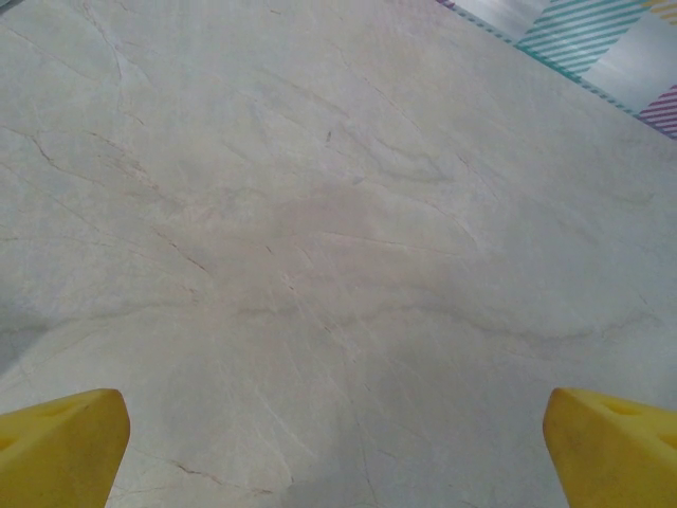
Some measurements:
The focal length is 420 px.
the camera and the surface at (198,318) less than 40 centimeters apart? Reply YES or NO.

YES

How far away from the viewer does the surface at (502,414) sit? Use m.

0.255 meters

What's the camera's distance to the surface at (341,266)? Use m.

0.265 meters

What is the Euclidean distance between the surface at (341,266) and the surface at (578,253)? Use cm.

21.3 centimeters

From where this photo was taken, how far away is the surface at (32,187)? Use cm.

22.5 centimeters

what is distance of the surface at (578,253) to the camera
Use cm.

34.2 centimeters

